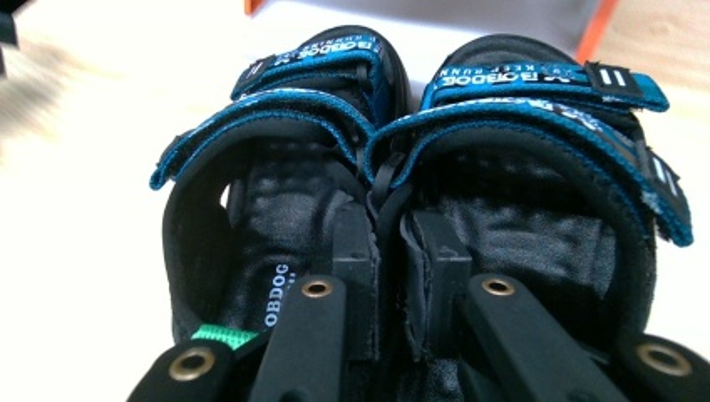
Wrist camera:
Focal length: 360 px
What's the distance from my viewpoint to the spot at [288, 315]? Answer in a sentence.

From where the picture was taken, the spot at [288, 315] is about 63 mm away.

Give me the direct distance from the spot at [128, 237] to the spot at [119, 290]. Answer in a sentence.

distance from the spot at [128, 237] to the spot at [119, 290] is roughly 34 mm

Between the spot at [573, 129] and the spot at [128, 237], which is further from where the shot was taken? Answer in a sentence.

From the camera's viewpoint, the farther of the spot at [128, 237] and the spot at [573, 129] is the spot at [128, 237].

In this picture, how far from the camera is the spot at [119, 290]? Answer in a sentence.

From the lens, the spot at [119, 290] is about 213 mm away.

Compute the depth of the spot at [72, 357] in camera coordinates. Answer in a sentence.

The distance from the camera to the spot at [72, 357] is 200 mm.

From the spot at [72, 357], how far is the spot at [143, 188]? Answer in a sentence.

The distance from the spot at [72, 357] to the spot at [143, 188] is 106 mm.

